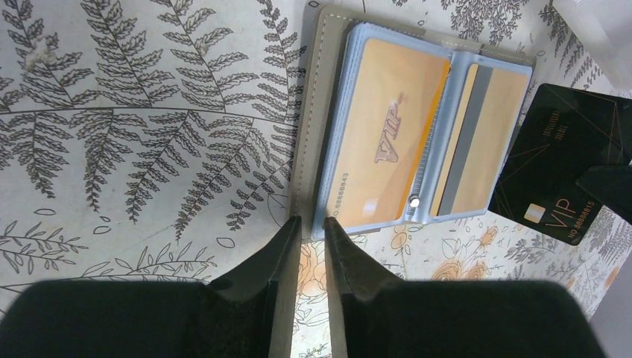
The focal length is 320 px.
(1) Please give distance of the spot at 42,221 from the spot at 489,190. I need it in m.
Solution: 0.227
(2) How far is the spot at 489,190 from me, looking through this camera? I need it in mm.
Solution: 207
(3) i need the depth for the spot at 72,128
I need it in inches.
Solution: 3.9
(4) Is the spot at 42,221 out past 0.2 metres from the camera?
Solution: No
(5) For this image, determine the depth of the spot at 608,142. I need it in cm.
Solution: 17.2
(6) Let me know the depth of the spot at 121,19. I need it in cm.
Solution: 9.5
